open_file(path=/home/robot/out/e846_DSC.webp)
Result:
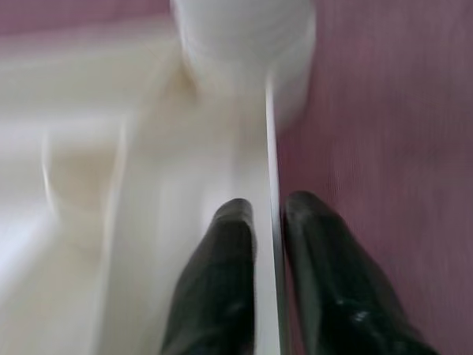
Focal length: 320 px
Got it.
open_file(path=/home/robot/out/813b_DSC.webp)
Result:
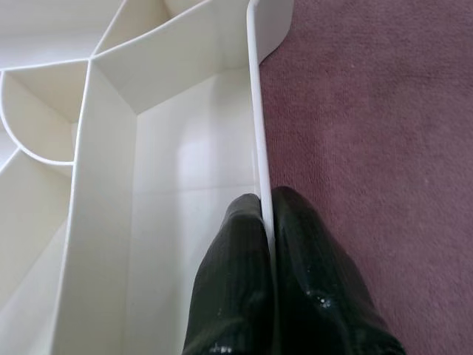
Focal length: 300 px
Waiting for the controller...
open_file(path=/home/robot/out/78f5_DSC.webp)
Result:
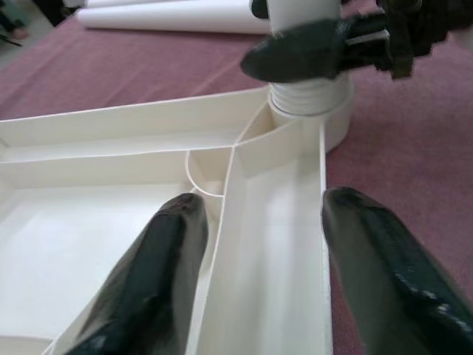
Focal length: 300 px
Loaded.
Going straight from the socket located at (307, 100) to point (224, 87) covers 13 centimeters.
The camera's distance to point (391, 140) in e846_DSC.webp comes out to 14 centimeters.
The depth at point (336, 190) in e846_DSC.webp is 14 centimeters.
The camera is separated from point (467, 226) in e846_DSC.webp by 12 centimeters.
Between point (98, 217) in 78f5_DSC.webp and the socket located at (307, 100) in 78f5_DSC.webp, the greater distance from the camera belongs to point (98, 217) in 78f5_DSC.webp.
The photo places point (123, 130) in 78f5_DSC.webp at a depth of 27 centimeters.
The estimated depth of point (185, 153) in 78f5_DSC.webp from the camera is 20 centimeters.
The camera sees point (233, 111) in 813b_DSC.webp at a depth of 16 centimeters.
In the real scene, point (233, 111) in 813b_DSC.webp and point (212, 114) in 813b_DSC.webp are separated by 1 centimeter, point to point.
